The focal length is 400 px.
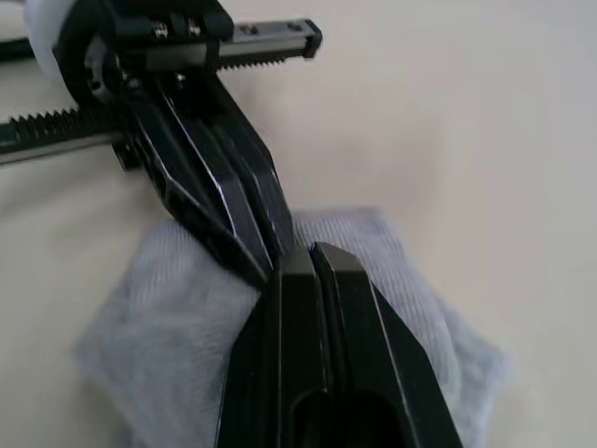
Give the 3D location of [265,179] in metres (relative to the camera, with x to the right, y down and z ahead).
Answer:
(-0.010, -0.013, 0.115)

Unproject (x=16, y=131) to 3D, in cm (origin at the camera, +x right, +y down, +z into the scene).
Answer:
(-8.4, -2.8, 11.7)

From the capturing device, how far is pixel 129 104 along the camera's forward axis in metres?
0.117

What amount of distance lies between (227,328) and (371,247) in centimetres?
4.6

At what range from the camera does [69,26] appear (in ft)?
0.391

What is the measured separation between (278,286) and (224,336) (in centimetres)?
2.3

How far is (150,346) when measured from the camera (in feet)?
0.274

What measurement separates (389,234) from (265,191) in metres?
0.038

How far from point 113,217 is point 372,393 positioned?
0.369 ft

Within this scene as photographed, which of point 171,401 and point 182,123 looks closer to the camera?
point 171,401

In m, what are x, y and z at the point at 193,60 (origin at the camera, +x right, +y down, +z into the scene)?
(-0.032, -0.049, 0.120)

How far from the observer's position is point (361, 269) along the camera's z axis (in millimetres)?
79

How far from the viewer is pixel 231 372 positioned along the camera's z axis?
0.063m

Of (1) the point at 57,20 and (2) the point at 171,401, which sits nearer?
(2) the point at 171,401

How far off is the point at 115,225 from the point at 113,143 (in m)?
0.029

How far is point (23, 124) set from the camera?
0.119 m

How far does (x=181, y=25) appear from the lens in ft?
0.363

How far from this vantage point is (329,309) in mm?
69

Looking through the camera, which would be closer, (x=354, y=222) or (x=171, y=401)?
(x=171, y=401)

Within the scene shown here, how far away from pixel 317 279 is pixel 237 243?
1.37 inches

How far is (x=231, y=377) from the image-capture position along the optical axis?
0.204ft
